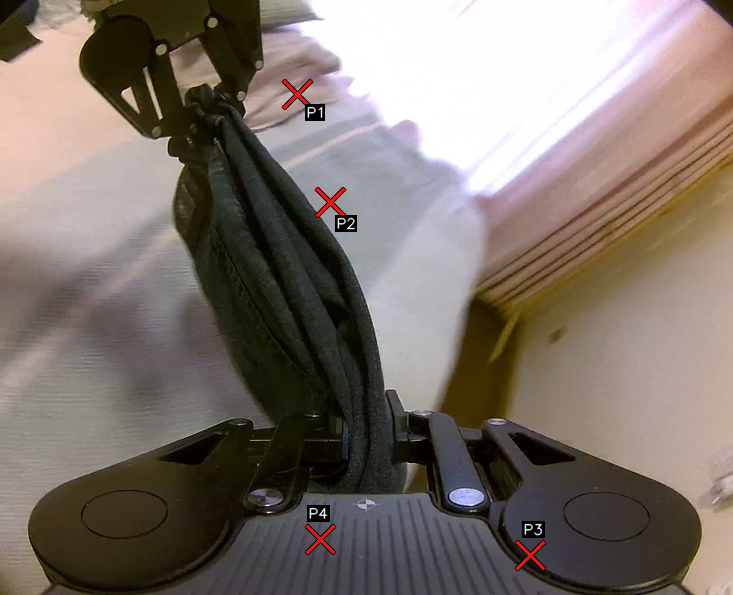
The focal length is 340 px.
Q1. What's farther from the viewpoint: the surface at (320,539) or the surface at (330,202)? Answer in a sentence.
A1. Between the surface at (320,539) and the surface at (330,202), the object deeper in the scene is the surface at (330,202).

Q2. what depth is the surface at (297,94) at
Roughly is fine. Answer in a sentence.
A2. From where the picture was taken, the surface at (297,94) is about 80 cm away.

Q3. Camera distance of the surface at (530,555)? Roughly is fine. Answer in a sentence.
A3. Along the camera's viewing axis, the surface at (530,555) is 4 cm out.

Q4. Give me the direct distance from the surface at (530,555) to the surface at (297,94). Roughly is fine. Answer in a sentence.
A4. Taking depth into account, the surface at (530,555) and the surface at (297,94) are 103 cm apart.

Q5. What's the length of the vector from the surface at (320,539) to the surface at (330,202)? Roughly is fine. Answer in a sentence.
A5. The direct distance between the surface at (320,539) and the surface at (330,202) works out to 69 cm.

